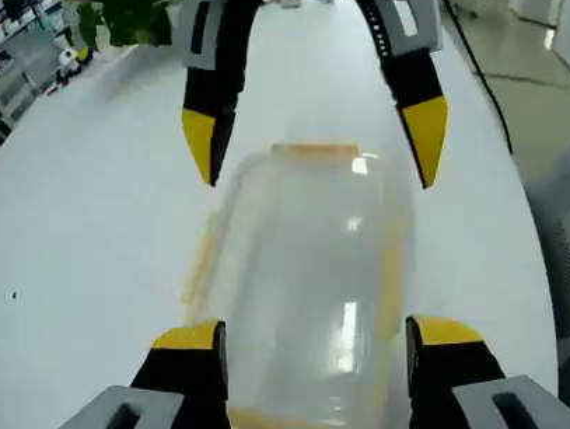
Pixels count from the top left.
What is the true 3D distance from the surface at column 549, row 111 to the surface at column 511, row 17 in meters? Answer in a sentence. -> They're about 1.934 m apart.
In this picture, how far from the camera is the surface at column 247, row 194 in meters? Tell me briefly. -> Looks like 0.286 m.
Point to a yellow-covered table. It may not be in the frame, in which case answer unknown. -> unknown
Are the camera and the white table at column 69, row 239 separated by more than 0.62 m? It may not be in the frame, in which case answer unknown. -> no
